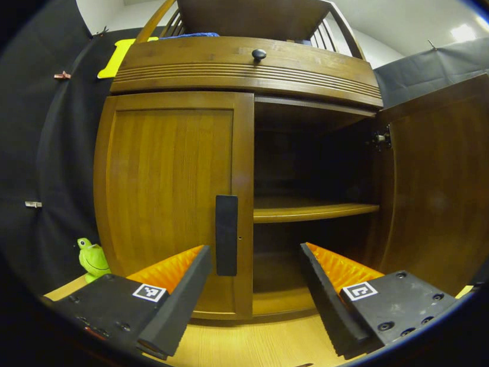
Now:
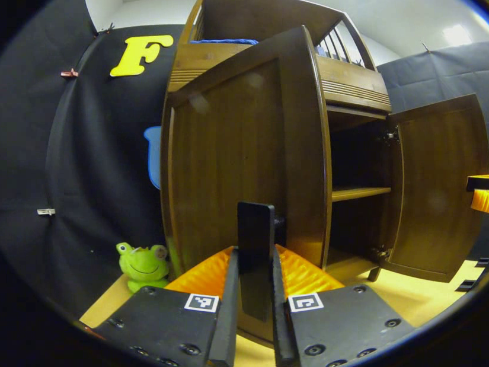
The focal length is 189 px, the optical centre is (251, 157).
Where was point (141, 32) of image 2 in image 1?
[132, 34]
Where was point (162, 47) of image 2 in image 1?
hidden
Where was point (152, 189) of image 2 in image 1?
hidden
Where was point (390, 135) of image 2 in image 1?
[380, 137]
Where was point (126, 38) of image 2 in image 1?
[116, 40]
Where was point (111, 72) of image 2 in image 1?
[99, 74]
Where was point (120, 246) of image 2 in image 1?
[80, 241]
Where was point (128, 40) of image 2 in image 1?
[117, 43]
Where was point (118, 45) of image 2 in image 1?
[108, 48]
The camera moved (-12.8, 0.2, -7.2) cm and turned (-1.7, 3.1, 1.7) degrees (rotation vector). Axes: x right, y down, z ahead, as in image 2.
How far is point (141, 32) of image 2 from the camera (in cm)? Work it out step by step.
Same point in image 1: (132, 34)
Lens distortion: too large to triangulate
Depth by eye ≈ 69.9 cm
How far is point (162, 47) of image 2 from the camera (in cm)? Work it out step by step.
Same point in image 1: hidden, so can't triangulate
Depth by eye ≈ 73.1 cm
